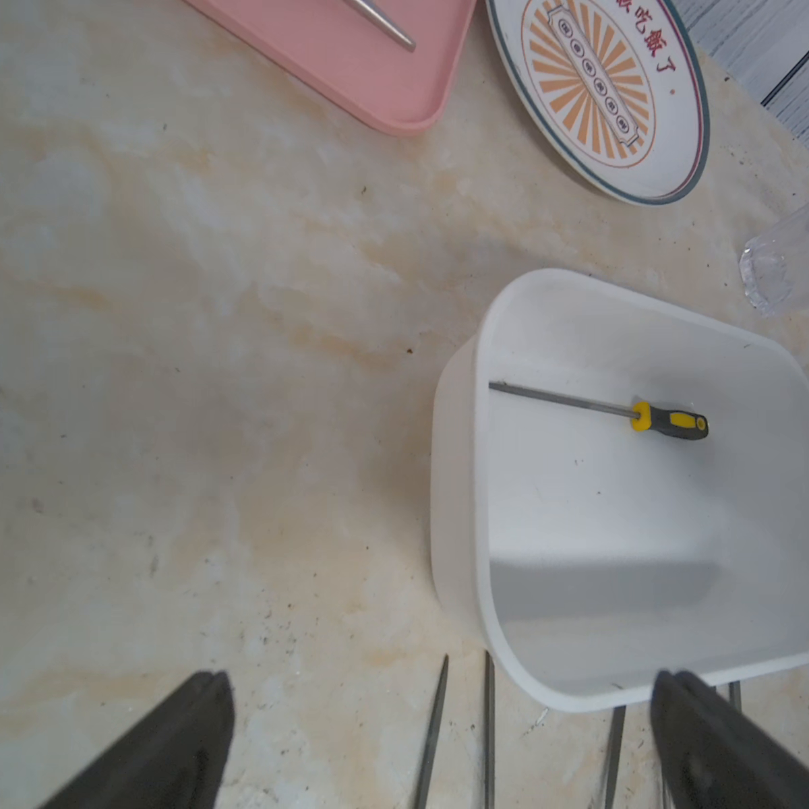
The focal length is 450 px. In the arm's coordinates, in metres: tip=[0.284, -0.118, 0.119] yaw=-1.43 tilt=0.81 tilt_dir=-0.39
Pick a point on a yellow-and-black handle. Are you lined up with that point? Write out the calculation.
Yellow-and-black handle: pixel (685, 425)
Where the gripper would land, going straight down: (300, 598)
Error right in the picture: about 0.227 m
Error up in the picture: about 0.082 m
Picture right, in the arm's axes = (cos(yaw), sin(yaw)) = (cos(-1.43), sin(-1.43)) = (0.140, -0.990)
Picture up, in the arm's axes = (-sin(yaw), cos(yaw)) = (0.990, 0.140)
Move = error right * picture right + error up * picture up = 0.227 * (0.140, -0.990) + 0.082 * (0.990, 0.140) = (0.113, -0.213) m
Target = tip + move = (0.284, -0.118) + (0.113, -0.213) = (0.397, -0.331) m
Distance to move = sqrt(0.113^2 + (-0.213)^2) = 0.241 m
Lined up (within 0.02 m)? 0.241 >= 0.02, so no
